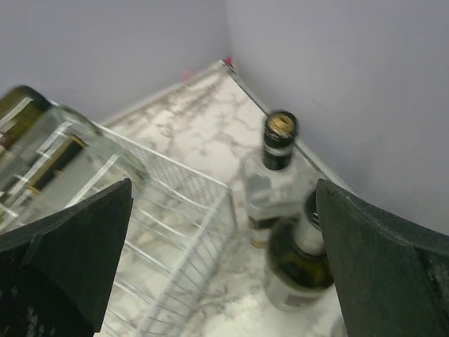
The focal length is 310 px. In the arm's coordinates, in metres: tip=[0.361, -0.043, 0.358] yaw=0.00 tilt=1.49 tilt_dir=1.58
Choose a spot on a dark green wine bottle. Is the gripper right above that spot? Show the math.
Dark green wine bottle: pixel (5, 121)
Spot straight below the gripper: (255, 305)
Offset right in the picture ~ -0.310 m
Offset up in the picture ~ 0.193 m
Picture right, in the arm's axes = (cos(yaw), sin(yaw)) = (cos(0.00), sin(0.00)) = (1.000, 0.000)
Picture up, in the arm's axes = (-sin(yaw), cos(yaw)) = (0.000, 1.000)
Move = offset right * picture right + offset up * picture up = -0.310 * (1.000, 0.000) + 0.193 * (0.000, 1.000) = (-0.310, 0.193) m
New position = tip + move = (0.361, -0.043) + (-0.310, 0.193) = (0.051, 0.150) m
Length of the move = sqrt((-0.310)**2 + 0.193**2) = 0.365 m
Lined up (within 0.02 m)? 0.365 >= 0.02, so no
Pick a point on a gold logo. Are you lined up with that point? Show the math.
Gold logo: pixel (281, 123)
Spot straight below the gripper: (255, 305)
Offset right in the picture ~ 0.037 m
Offset up in the picture ~ 0.087 m
Picture right, in the arm's axes = (cos(yaw), sin(yaw)) = (cos(0.00), sin(0.00)) = (1.000, 0.000)
Picture up, in the arm's axes = (-sin(yaw), cos(yaw)) = (0.000, 1.000)
Move = offset right * picture right + offset up * picture up = 0.037 * (1.000, 0.000) + 0.087 * (0.000, 1.000) = (0.037, 0.087) m
New position = tip + move = (0.361, -0.043) + (0.037, 0.087) = (0.398, 0.044) m
Length of the move = sqrt(0.037**2 + 0.087**2) = 0.095 m
Lined up (within 0.02 m)? 0.095 >= 0.02, so no
